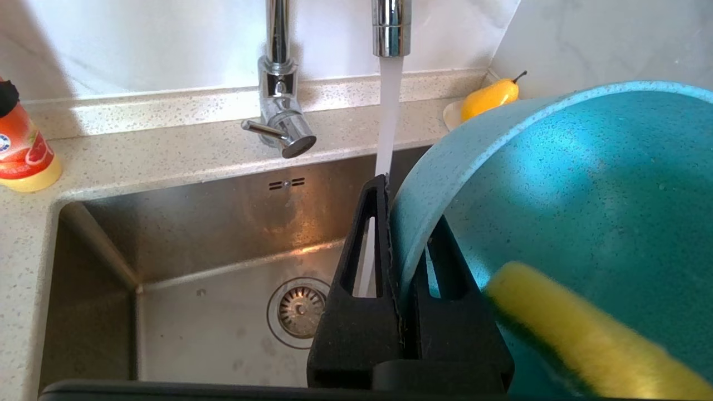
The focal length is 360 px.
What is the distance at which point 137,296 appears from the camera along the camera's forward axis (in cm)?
53.5

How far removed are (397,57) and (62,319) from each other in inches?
15.09

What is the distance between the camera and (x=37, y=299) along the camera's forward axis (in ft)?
1.033

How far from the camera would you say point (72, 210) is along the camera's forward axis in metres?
0.394

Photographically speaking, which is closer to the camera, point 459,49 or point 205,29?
point 205,29

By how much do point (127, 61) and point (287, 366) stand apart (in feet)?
1.438

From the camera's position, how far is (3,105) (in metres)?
0.320

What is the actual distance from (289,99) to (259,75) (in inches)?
1.74

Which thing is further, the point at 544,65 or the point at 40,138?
the point at 544,65

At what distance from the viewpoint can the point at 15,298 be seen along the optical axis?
12.26 inches

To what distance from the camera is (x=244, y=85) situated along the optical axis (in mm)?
482

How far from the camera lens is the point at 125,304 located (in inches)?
19.56

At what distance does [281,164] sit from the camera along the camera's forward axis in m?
0.466

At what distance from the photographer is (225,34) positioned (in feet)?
1.411

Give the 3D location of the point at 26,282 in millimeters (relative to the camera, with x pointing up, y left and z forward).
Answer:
(-70, 296, 321)

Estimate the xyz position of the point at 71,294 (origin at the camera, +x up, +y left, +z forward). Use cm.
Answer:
(-9.2, 29.3, 36.7)

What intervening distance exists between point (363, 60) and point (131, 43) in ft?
0.959

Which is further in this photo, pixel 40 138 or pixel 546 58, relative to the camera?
pixel 546 58

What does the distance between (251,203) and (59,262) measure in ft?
0.704

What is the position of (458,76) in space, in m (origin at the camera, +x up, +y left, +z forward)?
(0.216, -0.171, 0.603)

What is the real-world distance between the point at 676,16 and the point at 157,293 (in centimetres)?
75.3
